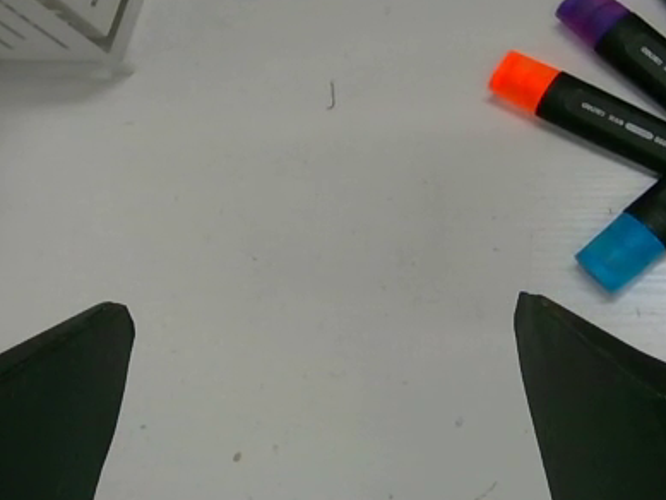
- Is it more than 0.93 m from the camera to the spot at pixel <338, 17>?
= No.
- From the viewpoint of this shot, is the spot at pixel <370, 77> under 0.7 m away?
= Yes.
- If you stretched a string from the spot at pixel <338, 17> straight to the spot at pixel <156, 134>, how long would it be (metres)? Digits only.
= 0.152
